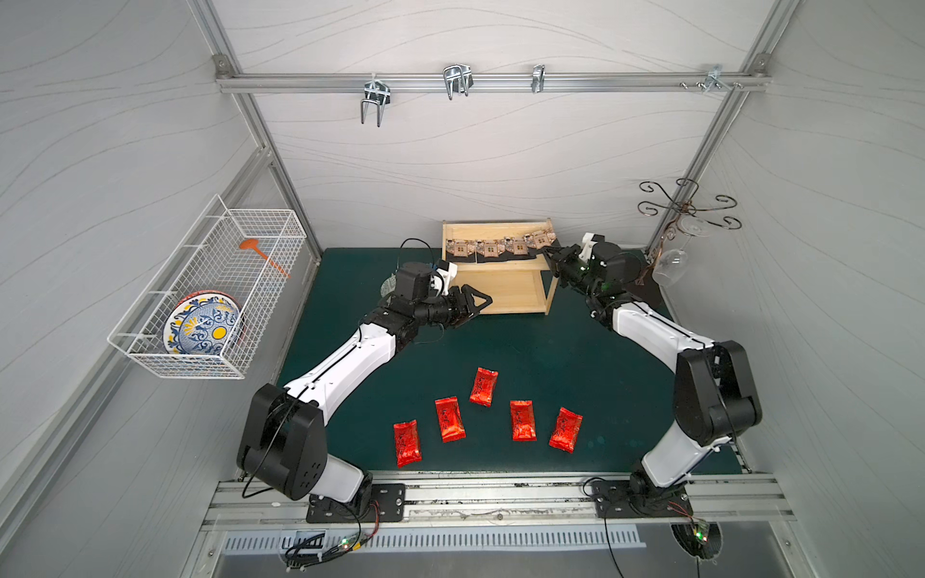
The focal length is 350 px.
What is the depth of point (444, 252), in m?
0.929
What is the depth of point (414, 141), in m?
0.960
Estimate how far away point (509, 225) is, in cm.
101.4
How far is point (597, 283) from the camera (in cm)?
71.1
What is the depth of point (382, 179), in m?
1.057
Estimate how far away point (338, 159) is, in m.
0.998
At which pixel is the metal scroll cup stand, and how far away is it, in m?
(648, 208), 0.877 m
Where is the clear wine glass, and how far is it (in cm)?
(671, 259), 92.2 cm
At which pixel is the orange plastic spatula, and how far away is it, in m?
(248, 243), 0.802 m
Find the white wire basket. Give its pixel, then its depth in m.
(242, 262), 0.774 m
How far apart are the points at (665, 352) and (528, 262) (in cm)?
42.4
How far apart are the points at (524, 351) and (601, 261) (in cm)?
39.3
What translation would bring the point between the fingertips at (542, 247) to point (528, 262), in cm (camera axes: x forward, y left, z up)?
2.5, 3.1, -3.7
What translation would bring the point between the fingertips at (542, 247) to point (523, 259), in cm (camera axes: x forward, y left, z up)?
2.6, 4.4, -3.0
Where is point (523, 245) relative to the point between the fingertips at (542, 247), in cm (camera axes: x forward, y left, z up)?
5.6, 3.9, 1.0
